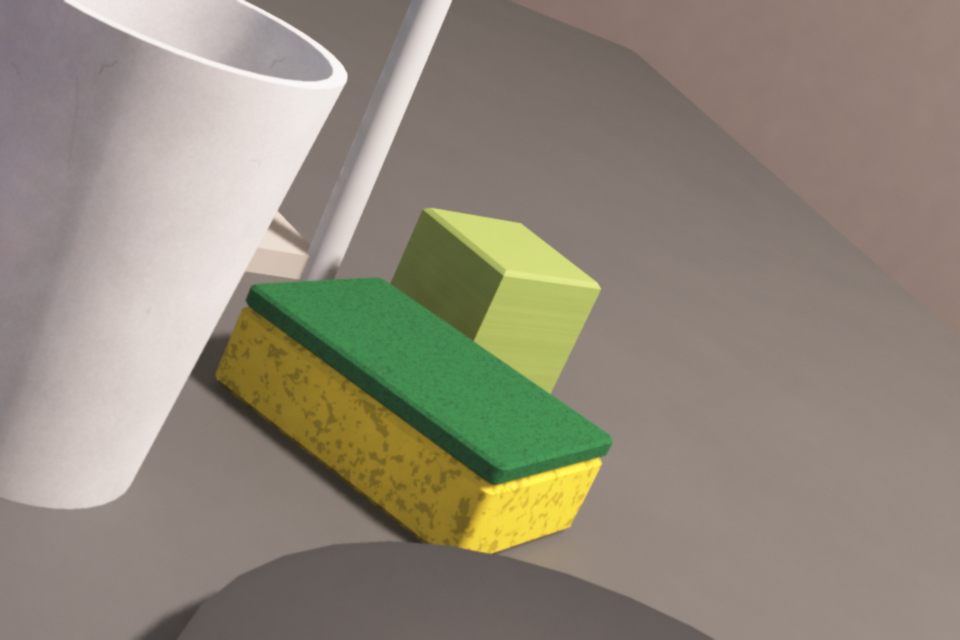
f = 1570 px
The actual distance between the sponge at pixel x=411, y=412 and the cube at pixel x=498, y=289 is close to 9 cm.
The actual distance between the spot at pixel x=851, y=214 and the spot at pixel x=705, y=75 is close to 54 cm.
The actual distance between the spot at pixel x=543, y=298 and the spot at pixel x=637, y=354 is close to 12 cm.
The actual distance between the spot at pixel x=686, y=152 and the spot at pixel x=269, y=299 is close to 67 cm.
Along the camera's viewing axis, the cube at pixel x=498, y=289 is 47 cm out.
